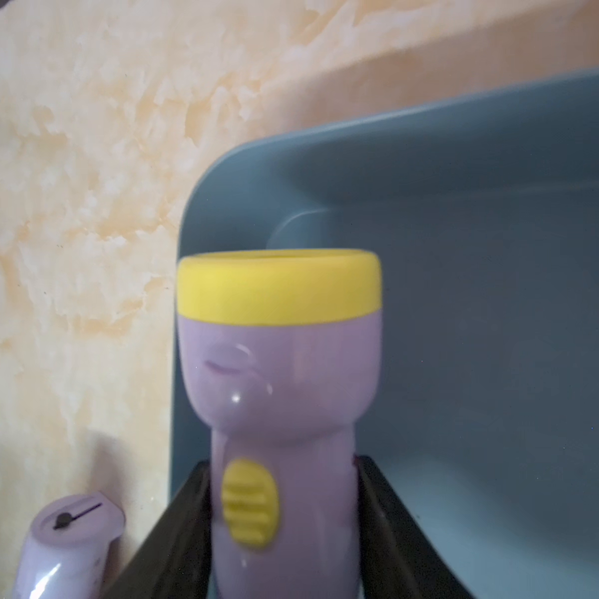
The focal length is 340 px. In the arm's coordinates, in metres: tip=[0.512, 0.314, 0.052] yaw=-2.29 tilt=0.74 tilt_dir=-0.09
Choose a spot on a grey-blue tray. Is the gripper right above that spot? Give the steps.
Grey-blue tray: at (563, 210)
Going straight down, the gripper lands at: (287, 482)
Offset right in the image ≈ 0.071 m
Offset up in the image ≈ 0.071 m
Image right, in the arm's axes = (cos(yaw), sin(yaw)) = (cos(-2.29), sin(-2.29)) = (-0.659, -0.752)
Image up, in the arm's axes = (-sin(yaw), cos(yaw)) = (0.752, -0.659)
Move = offset right · image right + offset up · image up = 0.071 · (-0.659, -0.752) + 0.071 · (0.752, -0.659) = (0.007, -0.100) m
New position = tip + move = (0.512, 0.314) + (0.007, -0.100) = (0.519, 0.214) m
Distance to move = √(0.007² + (-0.100)²) = 0.100 m
Lined up (within 0.02 m)? 0.100 ≥ 0.02, so no
